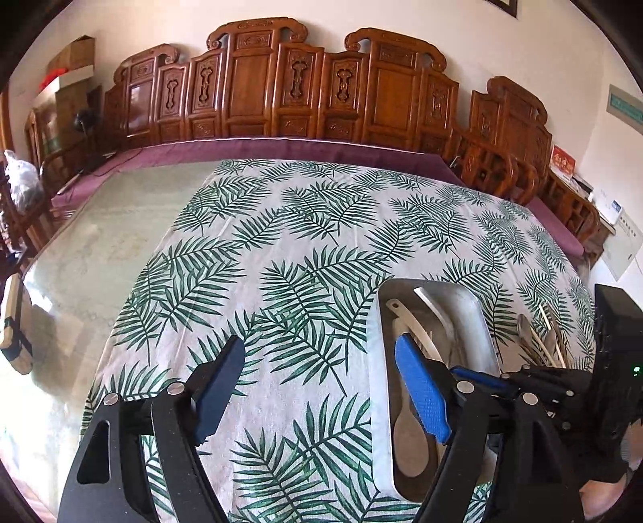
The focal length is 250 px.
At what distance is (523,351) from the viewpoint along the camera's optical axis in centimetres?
24.8

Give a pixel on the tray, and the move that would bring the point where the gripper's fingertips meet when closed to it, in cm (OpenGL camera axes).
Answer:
(375, 362), offset (4.8, -4.3, -7.4)

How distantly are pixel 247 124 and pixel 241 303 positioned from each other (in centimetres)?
111.8

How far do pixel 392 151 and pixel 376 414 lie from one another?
3.662 ft

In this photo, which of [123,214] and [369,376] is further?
[123,214]

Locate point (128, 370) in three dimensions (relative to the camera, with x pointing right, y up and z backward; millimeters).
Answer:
(-208, -104, -191)

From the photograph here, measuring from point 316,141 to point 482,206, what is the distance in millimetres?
778

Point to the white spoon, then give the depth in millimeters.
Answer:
(409, 438), 170 millimeters

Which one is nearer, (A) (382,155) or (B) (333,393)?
(B) (333,393)

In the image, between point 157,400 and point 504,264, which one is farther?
point 504,264

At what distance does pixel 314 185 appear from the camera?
0.475m

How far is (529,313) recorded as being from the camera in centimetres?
29.5

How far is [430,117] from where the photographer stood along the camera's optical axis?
978 mm

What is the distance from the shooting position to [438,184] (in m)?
0.561

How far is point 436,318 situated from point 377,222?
19.9 centimetres

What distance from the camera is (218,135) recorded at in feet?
3.451

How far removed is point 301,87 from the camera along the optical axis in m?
0.932

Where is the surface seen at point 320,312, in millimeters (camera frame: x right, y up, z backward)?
(0, -43, -273)

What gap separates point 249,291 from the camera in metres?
0.282
